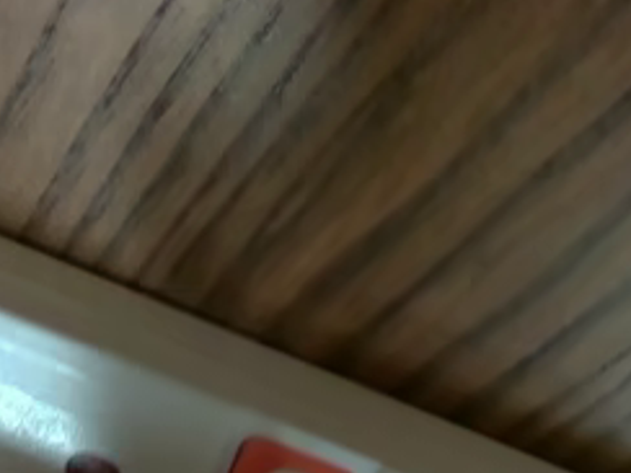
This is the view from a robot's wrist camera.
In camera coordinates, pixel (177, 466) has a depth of one hundred three millimetres.
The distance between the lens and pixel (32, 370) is one hundred one millimetres.
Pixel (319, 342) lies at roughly one hundred twenty millimetres from the camera.
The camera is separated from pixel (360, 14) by one hundred five millimetres.
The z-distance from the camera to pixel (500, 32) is one hundred four millimetres.
